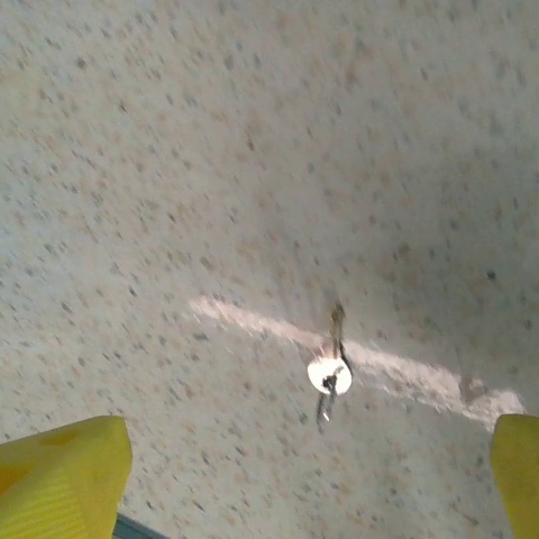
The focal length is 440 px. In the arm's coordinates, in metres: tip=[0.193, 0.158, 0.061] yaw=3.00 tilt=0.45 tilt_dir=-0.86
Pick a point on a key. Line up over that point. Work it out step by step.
Key: pixel (331, 365)
Spot straight below the gripper: (365, 353)
Error right in the image ≈ -0.011 m
Error up in the image ≈ -0.006 m
Image right, in the arm's axes = (cos(yaw), sin(yaw)) = (cos(3.00), sin(3.00)) = (-0.990, 0.141)
Image up, in the arm's axes = (-sin(yaw), cos(yaw)) = (-0.141, -0.990)
Move = error right × image right + error up × image up = -0.011 × (-0.990, 0.141) + (-0.006) × (-0.141, -0.990) = (0.012, 0.004) m
New position = tip + move = (0.193, 0.158) + (0.012, 0.004) = (0.205, 0.162) m
Distance to move = √(0.012² + 0.004²) = 0.013 m
Lined up before moving (within 0.02 m)? 0.013 < 0.02, so yes
